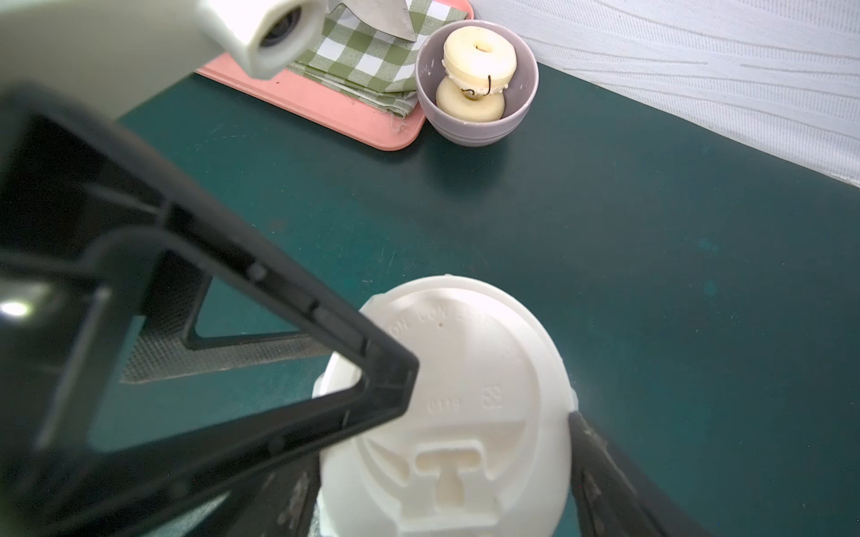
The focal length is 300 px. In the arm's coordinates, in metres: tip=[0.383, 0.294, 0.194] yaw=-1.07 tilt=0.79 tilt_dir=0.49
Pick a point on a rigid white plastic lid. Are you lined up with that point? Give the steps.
Rigid white plastic lid: pixel (464, 468)
Spot straight below the gripper: (434, 436)
Offset right in the image ≈ 0.009 m
Offset up in the image ≈ -0.008 m
Image right, in the arm's axes = (cos(yaw), sin(yaw)) = (cos(-1.07), sin(-1.07)) = (0.480, -0.877)
Image up, in the arm's axes = (-sin(yaw), cos(yaw)) = (0.877, 0.480)
Move = offset right * image right + offset up * image up = 0.009 * (0.480, -0.877) + (-0.008) * (0.877, 0.480) = (-0.003, -0.012) m
New position = tip + move = (0.383, 0.294) + (-0.003, -0.012) = (0.380, 0.282) m
Distance to move = sqrt((-0.003)^2 + (-0.012)^2) = 0.012 m
Lined up (within 0.02 m)? 0.012 < 0.02, so yes
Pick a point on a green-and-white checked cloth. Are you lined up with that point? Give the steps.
Green-and-white checked cloth: pixel (359, 62)
Spot straight below the gripper: (434, 436)
Offset right in the image ≈ -0.091 m
Offset up in the image ≈ 0.352 m
Image right, in the arm's axes = (cos(yaw), sin(yaw)) = (cos(-1.07), sin(-1.07)) = (0.480, -0.877)
Image up, in the arm's axes = (-sin(yaw), cos(yaw)) = (0.877, 0.480)
Move = offset right * image right + offset up * image up = -0.091 * (0.480, -0.877) + 0.352 * (0.877, 0.480) = (0.265, 0.249) m
New position = tip + move = (0.383, 0.294) + (0.265, 0.249) = (0.648, 0.543) m
Distance to move = sqrt(0.265^2 + 0.249^2) = 0.364 m
Lined up (within 0.02 m)? 0.364 >= 0.02, so no
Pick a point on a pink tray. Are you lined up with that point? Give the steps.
Pink tray: pixel (291, 92)
Spot straight below the gripper: (434, 436)
Offset right in the image ≈ -0.169 m
Offset up in the image ≈ 0.308 m
Image right, in the arm's axes = (cos(yaw), sin(yaw)) = (cos(-1.07), sin(-1.07)) = (0.480, -0.877)
Image up, in the arm's axes = (-sin(yaw), cos(yaw)) = (0.877, 0.480)
Move = offset right * image right + offset up * image up = -0.169 * (0.480, -0.877) + 0.308 * (0.877, 0.480) = (0.189, 0.296) m
New position = tip + move = (0.383, 0.294) + (0.189, 0.296) = (0.572, 0.590) m
Distance to move = sqrt(0.189^2 + 0.296^2) = 0.351 m
Lined up (within 0.02 m)? 0.351 >= 0.02, so no
